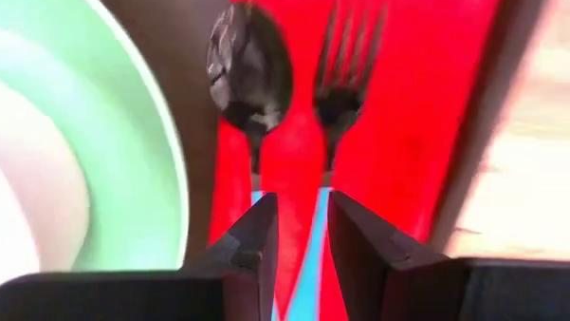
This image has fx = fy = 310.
Projected onto the approach axis, the distance from the fingertips to the spoon comes to 47 millimetres.
In the left-right direction, the spoon is displaced from the claw by 21 millimetres to the left.
Aiming the end effector at the spoon requires, in the camera image, a move up.
